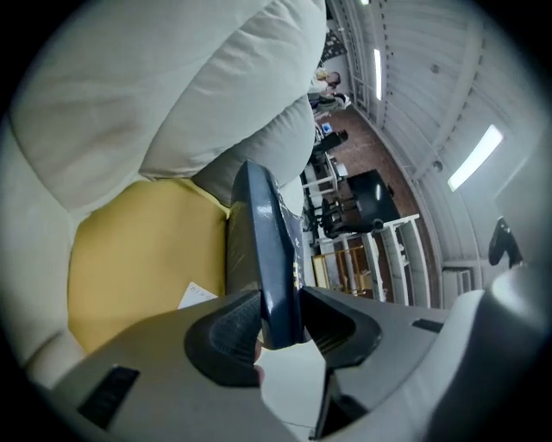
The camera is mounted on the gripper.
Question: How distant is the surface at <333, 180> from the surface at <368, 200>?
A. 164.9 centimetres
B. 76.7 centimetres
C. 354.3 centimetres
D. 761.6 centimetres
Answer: B.

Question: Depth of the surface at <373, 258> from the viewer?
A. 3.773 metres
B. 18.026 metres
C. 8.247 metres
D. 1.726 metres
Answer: D.

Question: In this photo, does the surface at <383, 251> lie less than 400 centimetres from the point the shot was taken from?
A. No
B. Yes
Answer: B.

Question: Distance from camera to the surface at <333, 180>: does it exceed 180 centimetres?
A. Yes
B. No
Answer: A.

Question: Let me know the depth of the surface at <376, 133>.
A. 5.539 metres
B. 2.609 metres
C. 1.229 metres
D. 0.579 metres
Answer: B.

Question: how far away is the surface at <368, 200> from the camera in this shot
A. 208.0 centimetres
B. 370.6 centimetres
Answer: A.

